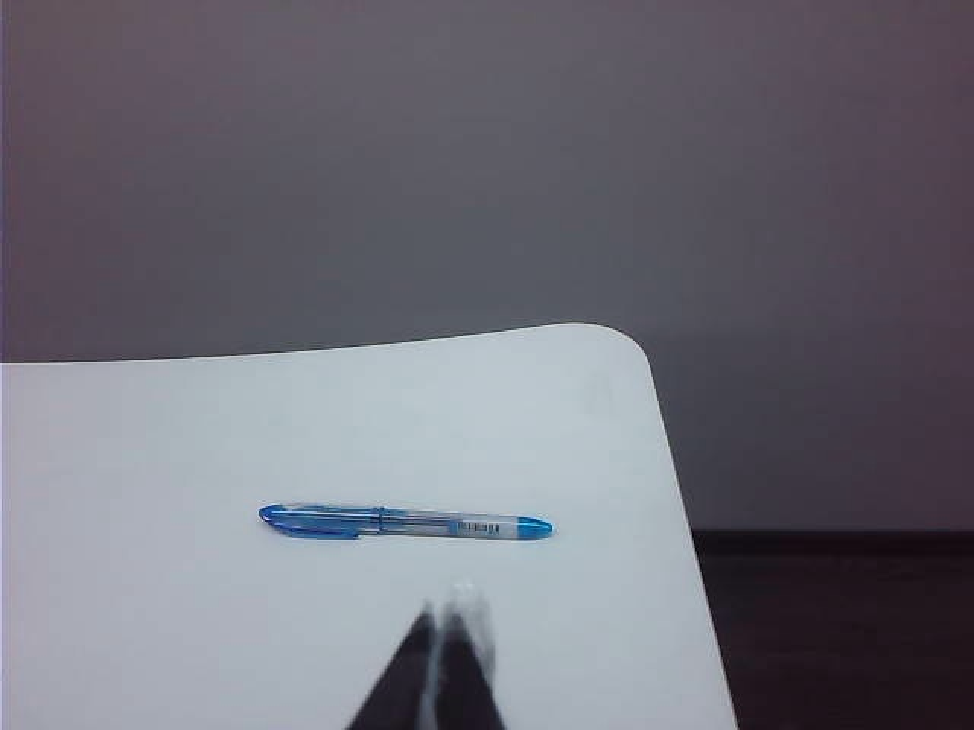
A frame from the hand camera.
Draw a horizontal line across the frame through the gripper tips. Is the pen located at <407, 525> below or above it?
The pen located at <407, 525> appears above the gripper tips in the frame.
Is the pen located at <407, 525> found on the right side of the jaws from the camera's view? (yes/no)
no
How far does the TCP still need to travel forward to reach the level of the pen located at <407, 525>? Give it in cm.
19.7 centimetres more.
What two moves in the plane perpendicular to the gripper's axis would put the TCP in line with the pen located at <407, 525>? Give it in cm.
The gripper should go 4.1 centimetres left and 17.6 centimetres down.
